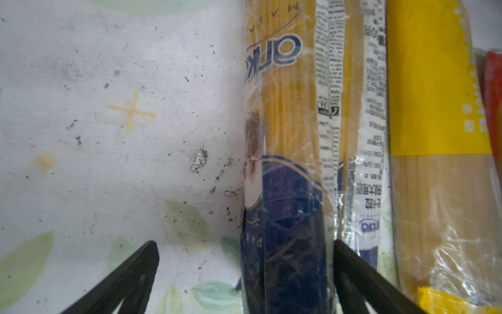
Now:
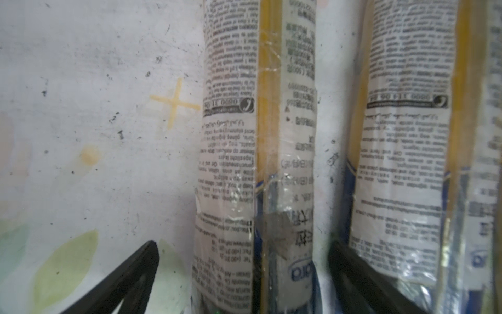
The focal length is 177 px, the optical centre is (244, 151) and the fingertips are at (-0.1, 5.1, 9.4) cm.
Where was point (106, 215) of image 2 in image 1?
[63, 216]
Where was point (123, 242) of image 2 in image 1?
[80, 241]
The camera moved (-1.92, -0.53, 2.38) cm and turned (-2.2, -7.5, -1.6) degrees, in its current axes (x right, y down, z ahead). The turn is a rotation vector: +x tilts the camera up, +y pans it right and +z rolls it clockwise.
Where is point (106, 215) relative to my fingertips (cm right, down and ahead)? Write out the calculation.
In image 1: (63, 216)
Lens distortion: small
Corrected for the turn = (63, 216) rotated by (2.2, 7.5, 1.6) degrees = (105, 198)
Disparity in y = 198 - 215 = -17 px
Pixels from centre = 198 - 151 = 47 px
Depth = (focal length · move down - pixels from centre · move ahead) / disparity = (177 · (-0.53) - 47 · 2.38) / (-17) = (-93.81 - 111.86) / (-17) = -205.67 / (-17) = 12.1 cm
Right of the camera ≈ -9.4 cm
Down from the camera ≈ 4.1 cm
Offset = (right, down, depth) - fingertips = (-9.4, 4.1, 12.1) - (-0.1, 5.1, 9.4) = (-9.3, -1.0, 2.7) cm
Would the fingertips close on that exact spot? no
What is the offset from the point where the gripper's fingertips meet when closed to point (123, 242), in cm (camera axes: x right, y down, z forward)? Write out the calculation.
In image 1: (80, 241)
Lens distortion: small
Corrected for the turn = (80, 241) rotated by (2.2, 7.5, 1.6) degrees = (119, 220)
Disparity in y = 220 - 242 = -22 px
Pixels from centre = 220 - 151 = 69 px
Depth = (focal length · move down - pixels from centre · move ahead) / disparity = (177 · (-0.53) - 69 · 2.38) / (-22) = (-93.81 - 164.22) / (-22) = -258.03 / (-22) = 11.7 cm
Right of the camera ≈ -8.1 cm
Down from the camera ≈ 5.7 cm
Offset = (right, down, depth) - fingertips = (-8.1, 5.7, 11.7) - (-0.1, 5.1, 9.4) = (-8.0, 0.6, 2.3) cm
Would the fingertips close on that exact spot? no
